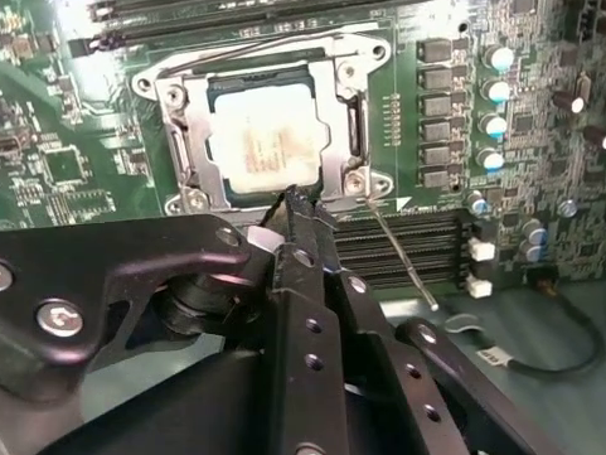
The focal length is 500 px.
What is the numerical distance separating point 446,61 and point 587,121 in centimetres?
6.6

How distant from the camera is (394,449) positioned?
3.09 inches

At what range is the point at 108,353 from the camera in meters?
0.089

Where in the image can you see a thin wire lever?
(397,246)

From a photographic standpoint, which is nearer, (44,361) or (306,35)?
(44,361)

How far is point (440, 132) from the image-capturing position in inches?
8.23

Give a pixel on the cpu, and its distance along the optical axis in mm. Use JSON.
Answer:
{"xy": [262, 140], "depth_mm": 206}

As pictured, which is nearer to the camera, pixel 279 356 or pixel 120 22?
pixel 279 356

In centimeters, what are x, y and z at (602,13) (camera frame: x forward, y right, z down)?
(19.3, 10.9, -7.8)

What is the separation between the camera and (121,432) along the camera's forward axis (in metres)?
0.059

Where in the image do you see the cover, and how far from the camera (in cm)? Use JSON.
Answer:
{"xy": [352, 127], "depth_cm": 20.8}

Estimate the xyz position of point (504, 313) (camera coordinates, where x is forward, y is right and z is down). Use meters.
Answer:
(0.240, 0.094, 0.040)

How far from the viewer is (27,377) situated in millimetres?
61

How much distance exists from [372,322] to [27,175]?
0.593 feet

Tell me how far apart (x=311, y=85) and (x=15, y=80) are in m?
0.121

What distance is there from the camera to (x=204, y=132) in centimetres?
20.4

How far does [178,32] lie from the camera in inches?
7.52

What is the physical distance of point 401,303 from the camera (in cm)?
25.5

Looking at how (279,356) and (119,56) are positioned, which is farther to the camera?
(119,56)

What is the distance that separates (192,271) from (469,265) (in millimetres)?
165
